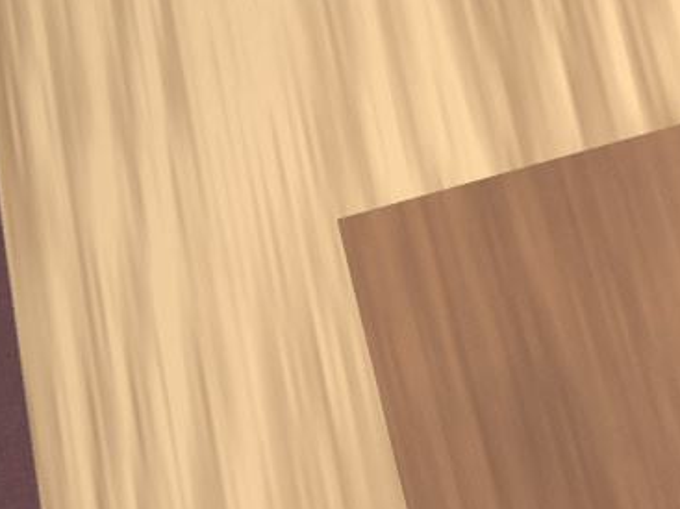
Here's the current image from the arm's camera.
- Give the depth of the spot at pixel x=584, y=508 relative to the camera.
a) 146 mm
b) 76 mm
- a
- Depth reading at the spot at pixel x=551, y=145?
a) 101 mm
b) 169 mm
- b
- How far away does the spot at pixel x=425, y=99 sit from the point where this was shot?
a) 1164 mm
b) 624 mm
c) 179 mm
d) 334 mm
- c
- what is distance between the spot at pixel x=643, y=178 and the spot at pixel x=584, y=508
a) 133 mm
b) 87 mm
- b
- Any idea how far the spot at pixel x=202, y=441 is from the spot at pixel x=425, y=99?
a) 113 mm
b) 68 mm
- a
